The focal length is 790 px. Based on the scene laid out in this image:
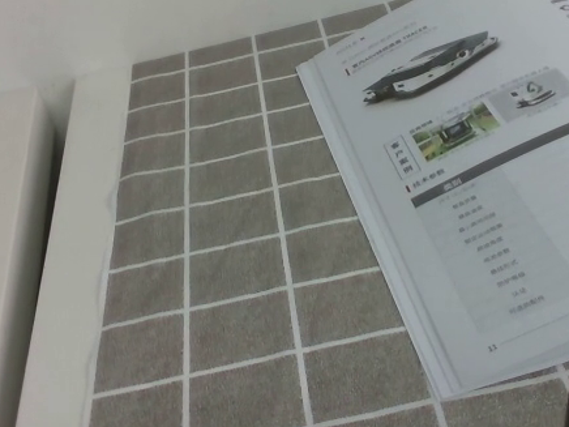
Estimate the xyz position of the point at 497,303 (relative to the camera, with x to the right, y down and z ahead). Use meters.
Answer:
(0.089, 0.038, 0.325)

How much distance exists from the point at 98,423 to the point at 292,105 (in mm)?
243

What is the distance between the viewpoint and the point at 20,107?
571 mm

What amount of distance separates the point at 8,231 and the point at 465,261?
262 millimetres

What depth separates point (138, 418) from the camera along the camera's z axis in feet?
1.085

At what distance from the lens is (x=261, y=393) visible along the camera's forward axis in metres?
0.326

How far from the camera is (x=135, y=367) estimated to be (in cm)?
35.4

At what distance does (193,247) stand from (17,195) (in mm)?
139

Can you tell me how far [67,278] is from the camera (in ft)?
1.362

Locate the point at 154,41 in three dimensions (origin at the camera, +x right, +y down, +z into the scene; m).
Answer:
(-0.092, -0.122, 0.567)

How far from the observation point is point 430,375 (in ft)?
1.024

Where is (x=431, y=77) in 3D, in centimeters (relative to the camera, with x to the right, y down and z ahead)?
(8.5, -7.9, 45.8)

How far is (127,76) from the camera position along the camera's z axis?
57.7 centimetres

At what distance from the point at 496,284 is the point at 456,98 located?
0.137 metres

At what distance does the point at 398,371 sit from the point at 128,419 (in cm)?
11.5

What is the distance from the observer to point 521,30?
0.457 meters

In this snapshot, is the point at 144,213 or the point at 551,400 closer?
the point at 551,400

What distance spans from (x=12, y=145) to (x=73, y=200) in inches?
3.66

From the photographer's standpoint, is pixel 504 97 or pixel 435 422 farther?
pixel 504 97

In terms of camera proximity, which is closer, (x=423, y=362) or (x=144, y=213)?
(x=423, y=362)

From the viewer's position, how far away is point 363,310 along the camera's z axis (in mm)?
349
